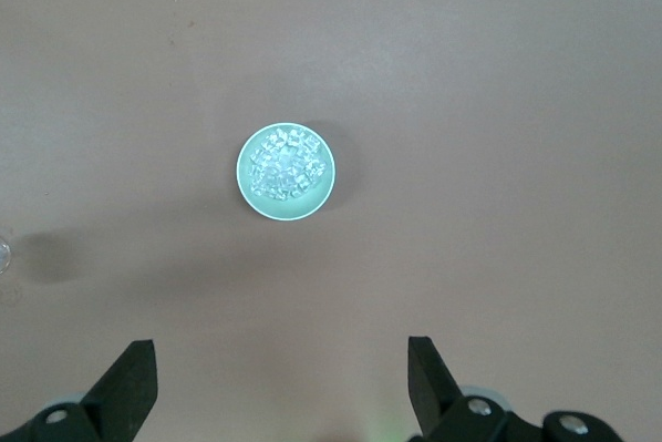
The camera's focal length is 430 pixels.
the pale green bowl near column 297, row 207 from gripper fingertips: 17.6 inches.
